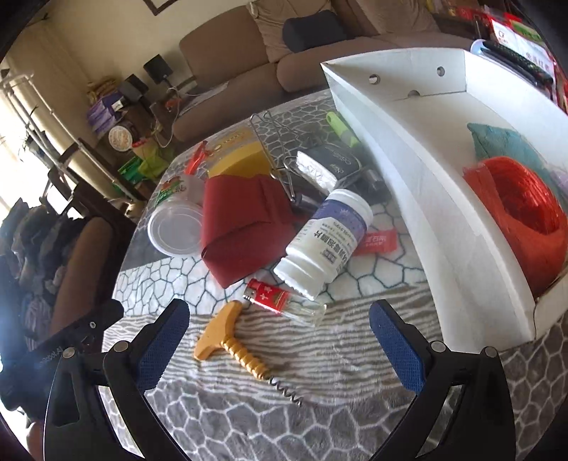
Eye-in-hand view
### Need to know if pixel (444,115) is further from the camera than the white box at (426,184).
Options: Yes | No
Yes

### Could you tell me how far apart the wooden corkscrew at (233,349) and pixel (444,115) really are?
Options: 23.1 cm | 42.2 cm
42.2 cm

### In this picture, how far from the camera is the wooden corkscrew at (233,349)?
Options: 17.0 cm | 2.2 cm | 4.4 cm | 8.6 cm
17.0 cm

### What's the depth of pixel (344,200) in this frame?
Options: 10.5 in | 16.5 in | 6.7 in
6.7 in

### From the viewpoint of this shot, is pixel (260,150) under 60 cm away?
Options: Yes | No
Yes

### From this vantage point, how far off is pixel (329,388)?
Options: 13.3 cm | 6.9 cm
13.3 cm

